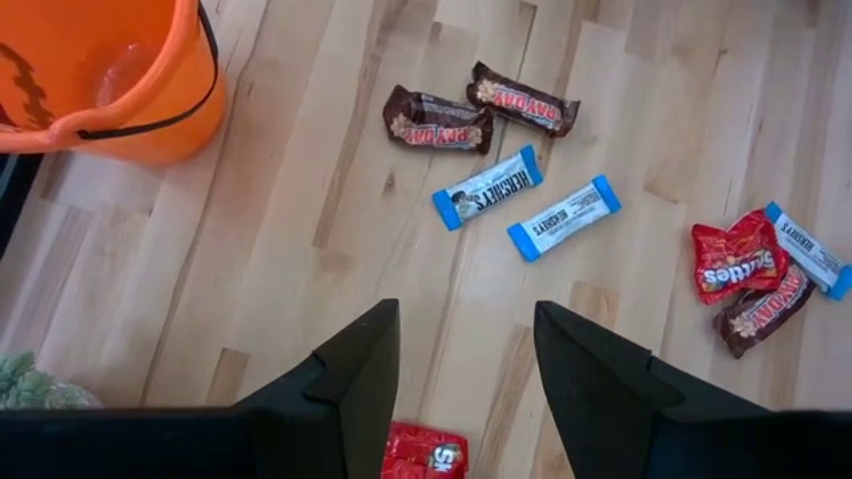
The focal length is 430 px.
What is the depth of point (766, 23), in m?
0.406
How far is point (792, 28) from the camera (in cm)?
40.7
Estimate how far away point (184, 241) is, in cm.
34.8
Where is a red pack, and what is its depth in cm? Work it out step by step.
Position in the image: (740, 257)
Edge pixels: (696, 266), (779, 246)
Size in the image = √((779 - 696)² + (266 - 246)²) = 85 px
Real size ≈ 7.0 cm
Depth = focal length × real size / size in the image = 430 × 7.0 / 85 = 35.4 cm
